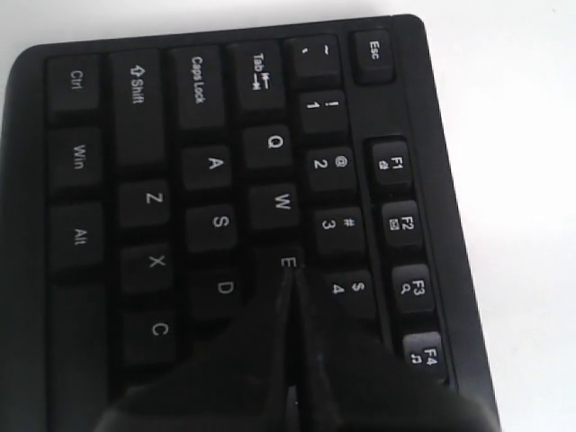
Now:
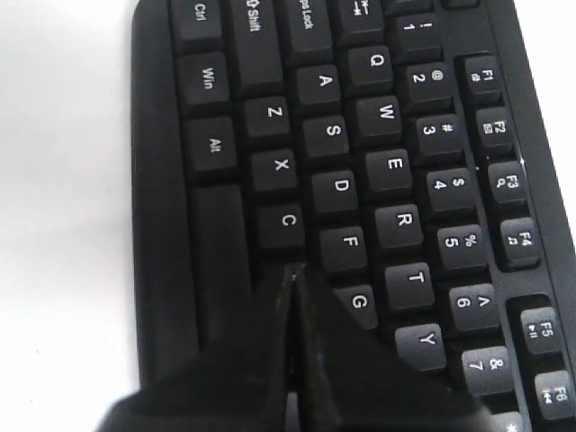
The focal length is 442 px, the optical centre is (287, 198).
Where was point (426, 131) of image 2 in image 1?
[324, 226]
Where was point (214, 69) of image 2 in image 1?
[87, 147]
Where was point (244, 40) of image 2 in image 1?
[124, 114]
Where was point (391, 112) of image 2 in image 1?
[287, 202]
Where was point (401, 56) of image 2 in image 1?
[303, 137]
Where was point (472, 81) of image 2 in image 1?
[380, 169]
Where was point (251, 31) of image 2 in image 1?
[133, 104]
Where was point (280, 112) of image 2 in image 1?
[160, 199]
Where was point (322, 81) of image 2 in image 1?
[212, 164]
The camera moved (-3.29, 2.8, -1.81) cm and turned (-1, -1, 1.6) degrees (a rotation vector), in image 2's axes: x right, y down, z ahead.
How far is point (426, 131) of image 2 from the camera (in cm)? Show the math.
Same point in image 1: (324, 226)
Lens distortion: small
With the camera's turn undone = (324, 226) rotated by (1, 1, -1.6) degrees = (332, 217)
Shift in x = 332 - 426 = -94 px
Pixels from centre = 332 - 287 = 45 px
Depth = (focal length * move right - pixels from centre * move ahead) / shift = (442 * (-3.29) - 45 * (-1.81)) / (-94) = (-1454.18 - (-81.45)) / (-94) = -1372.73 / (-94) = 14.6 cm
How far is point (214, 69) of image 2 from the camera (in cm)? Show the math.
Same point in image 1: (87, 147)
Lens distortion: small
With the camera's turn undone = (87, 147) rotated by (1, 1, -1.6) degrees = (94, 145)
Shift in x = 94 - 214 = -120 px
Pixels from centre = 94 - 287 = -193 px
Depth = (focal length * move right - pixels from centre * move ahead) / shift = (442 * (-3.29) - (-193) * (-1.81)) / (-120) = (-1454.18 - 349.33) / (-120) = -1803.51 / (-120) = 15.0 cm
